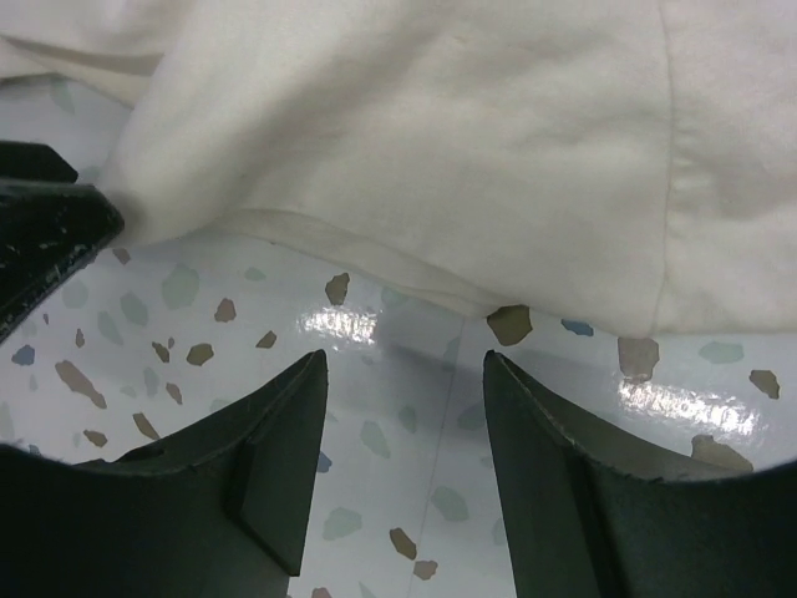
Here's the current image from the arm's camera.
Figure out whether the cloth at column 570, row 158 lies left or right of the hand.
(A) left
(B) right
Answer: (B) right
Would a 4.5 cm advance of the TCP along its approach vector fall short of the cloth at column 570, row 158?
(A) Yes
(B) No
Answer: (B) No
